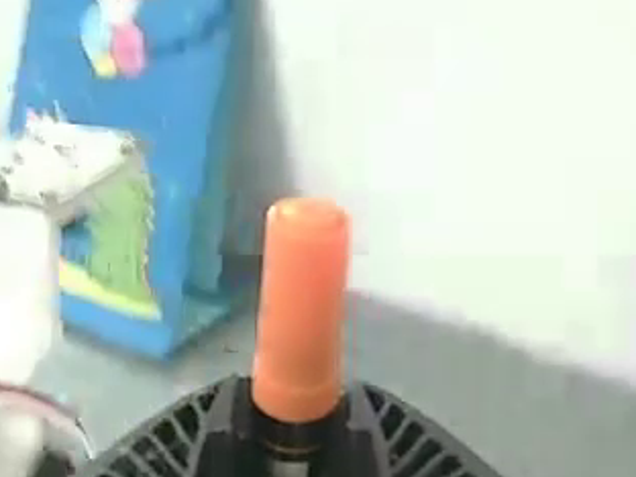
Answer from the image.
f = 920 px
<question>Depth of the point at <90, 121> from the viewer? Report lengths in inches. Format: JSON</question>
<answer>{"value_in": 24}</answer>
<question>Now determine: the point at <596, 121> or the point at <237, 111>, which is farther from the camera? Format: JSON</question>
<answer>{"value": "point at <237, 111>"}</answer>
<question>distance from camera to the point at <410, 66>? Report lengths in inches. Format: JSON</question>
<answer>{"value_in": 21}</answer>
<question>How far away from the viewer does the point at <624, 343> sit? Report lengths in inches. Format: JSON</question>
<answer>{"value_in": 21}</answer>
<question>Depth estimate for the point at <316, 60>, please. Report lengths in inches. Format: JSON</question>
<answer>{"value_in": 22}</answer>
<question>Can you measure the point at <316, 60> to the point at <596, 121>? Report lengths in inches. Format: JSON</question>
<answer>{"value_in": 7}</answer>
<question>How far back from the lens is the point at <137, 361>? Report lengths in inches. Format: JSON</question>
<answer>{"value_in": 24}</answer>
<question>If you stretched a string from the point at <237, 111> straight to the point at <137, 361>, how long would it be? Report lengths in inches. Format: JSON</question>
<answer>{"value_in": 7}</answer>
